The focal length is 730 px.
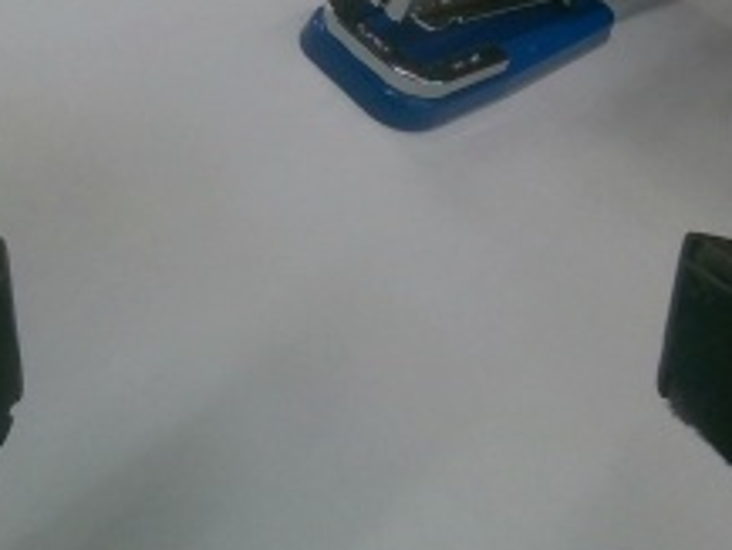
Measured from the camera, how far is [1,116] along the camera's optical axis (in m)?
0.184

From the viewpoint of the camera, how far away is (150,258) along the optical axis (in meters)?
0.173

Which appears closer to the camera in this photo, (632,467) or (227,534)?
(227,534)

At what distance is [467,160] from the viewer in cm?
23.4

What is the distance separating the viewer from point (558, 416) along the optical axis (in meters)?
0.186

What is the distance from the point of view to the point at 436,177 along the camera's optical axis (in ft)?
0.738

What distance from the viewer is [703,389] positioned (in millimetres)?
92

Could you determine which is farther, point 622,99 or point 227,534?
point 622,99

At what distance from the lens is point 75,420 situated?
0.144 m

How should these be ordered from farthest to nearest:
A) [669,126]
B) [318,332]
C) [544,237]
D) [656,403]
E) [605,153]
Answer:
[669,126]
[605,153]
[544,237]
[656,403]
[318,332]

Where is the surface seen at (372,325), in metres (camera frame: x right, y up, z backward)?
(0.001, -0.012, -0.184)

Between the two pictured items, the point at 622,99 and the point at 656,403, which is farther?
the point at 622,99

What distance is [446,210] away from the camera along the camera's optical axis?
0.217m

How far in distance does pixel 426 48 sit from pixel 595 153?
0.069 meters

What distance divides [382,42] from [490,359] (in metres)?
0.106

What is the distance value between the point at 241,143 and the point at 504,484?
0.369 feet

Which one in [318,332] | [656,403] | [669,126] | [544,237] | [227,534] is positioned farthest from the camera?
[669,126]

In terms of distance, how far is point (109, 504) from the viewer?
0.451ft

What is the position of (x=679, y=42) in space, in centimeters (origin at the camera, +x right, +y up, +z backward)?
(13.3, 10.1, -32.8)

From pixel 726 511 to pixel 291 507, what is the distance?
0.104 meters

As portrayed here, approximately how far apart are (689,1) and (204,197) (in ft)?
0.913

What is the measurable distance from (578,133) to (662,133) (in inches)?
1.50

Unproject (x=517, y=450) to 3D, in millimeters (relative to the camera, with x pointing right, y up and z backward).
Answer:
(34, -40, -176)
